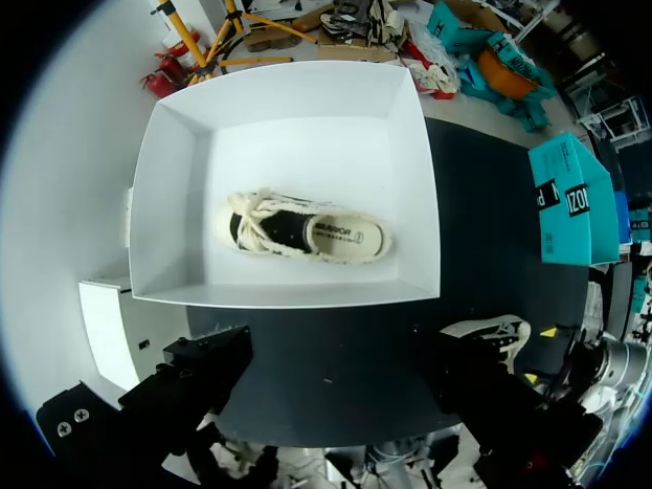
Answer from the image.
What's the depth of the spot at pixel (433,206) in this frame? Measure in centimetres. 20.9
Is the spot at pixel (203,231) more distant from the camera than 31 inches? no
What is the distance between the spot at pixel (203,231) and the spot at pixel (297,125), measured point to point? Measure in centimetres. 24.9
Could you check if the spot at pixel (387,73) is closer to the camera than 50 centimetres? yes
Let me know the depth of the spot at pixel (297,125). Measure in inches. 13.8
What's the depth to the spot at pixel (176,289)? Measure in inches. 11.2
